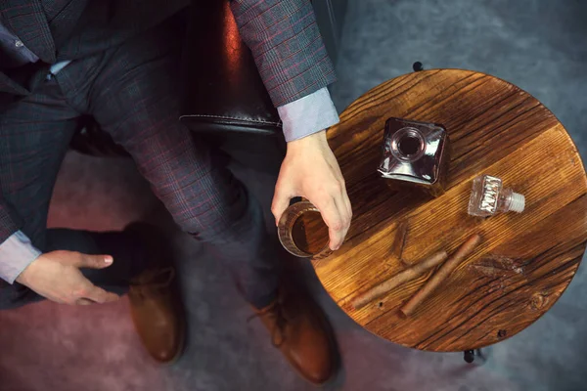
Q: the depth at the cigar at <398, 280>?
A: 4.1 ft
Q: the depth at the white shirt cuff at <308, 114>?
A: 4.0 ft
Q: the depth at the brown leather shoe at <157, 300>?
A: 5.7 ft
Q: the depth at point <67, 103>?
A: 4.7 ft
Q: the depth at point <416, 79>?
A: 4.2 ft
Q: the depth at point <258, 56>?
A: 4.0 ft
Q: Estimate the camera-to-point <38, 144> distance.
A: 4.7 ft
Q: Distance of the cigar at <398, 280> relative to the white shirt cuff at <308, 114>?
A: 0.9 ft
